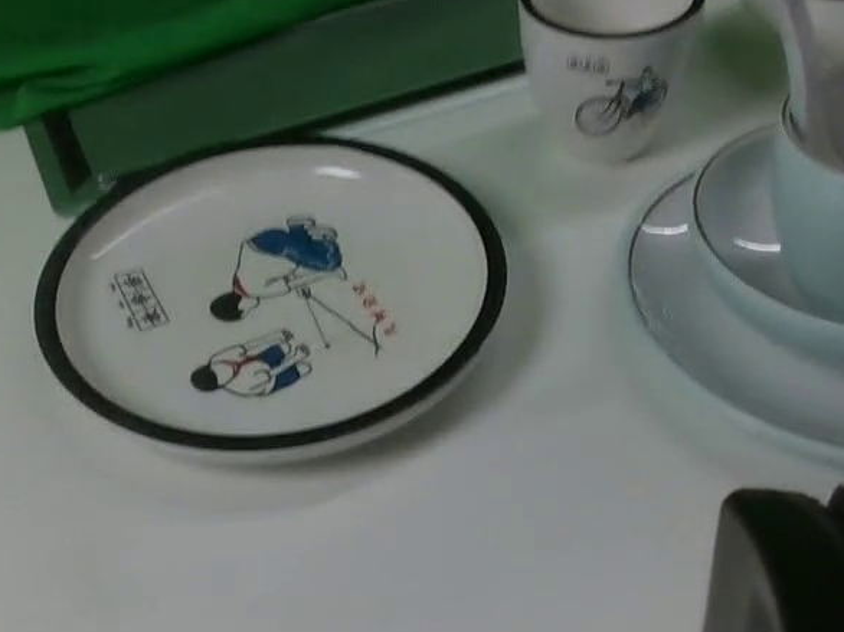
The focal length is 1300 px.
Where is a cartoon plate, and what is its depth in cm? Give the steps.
Position in the image: (275, 284)
Edges: (42, 348), (503, 256)
Apparent size = sqrt((503 - 42)**2 + (348 - 256)**2) = 470 px
Actual size ~ 18.4 cm
Depth = focal length * actual size / apparent size = 1300 * 18.4 / 470 = 50.9 cm
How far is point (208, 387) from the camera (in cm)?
49.9
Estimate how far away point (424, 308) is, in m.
0.519
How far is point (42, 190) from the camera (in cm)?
61.9
